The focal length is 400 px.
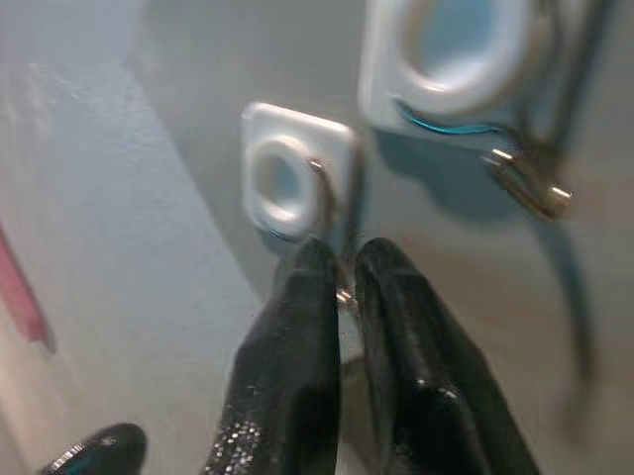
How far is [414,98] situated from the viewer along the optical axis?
0.08 meters

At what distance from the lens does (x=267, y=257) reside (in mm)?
156

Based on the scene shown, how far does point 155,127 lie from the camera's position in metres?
0.19

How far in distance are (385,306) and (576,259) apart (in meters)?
0.04

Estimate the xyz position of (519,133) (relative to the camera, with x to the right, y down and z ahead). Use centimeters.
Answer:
(3.9, -1.9, 7.6)

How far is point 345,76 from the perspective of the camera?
10.4 cm

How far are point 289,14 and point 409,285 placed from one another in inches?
3.33

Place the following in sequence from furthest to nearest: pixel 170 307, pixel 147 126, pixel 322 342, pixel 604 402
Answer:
pixel 170 307
pixel 147 126
pixel 604 402
pixel 322 342

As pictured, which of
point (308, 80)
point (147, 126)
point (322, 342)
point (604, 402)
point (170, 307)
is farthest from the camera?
point (170, 307)

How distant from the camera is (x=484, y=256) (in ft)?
0.31

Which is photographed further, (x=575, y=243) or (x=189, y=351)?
(x=189, y=351)

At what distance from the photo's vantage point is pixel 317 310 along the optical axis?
0.225 feet

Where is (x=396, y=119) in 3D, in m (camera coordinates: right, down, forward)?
(0.018, -0.026, 0.092)

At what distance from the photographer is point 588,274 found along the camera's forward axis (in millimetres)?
82

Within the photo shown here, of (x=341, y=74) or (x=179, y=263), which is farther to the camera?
(x=179, y=263)

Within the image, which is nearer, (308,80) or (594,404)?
(594,404)

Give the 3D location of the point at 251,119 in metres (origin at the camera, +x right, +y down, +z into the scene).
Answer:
(-0.021, -0.036, 0.131)

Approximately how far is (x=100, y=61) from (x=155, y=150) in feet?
0.19

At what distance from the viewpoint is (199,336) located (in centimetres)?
22.4

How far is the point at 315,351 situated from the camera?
6.1cm

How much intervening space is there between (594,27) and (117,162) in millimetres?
225

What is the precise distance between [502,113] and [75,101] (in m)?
0.25

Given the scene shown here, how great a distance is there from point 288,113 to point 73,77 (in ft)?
0.59
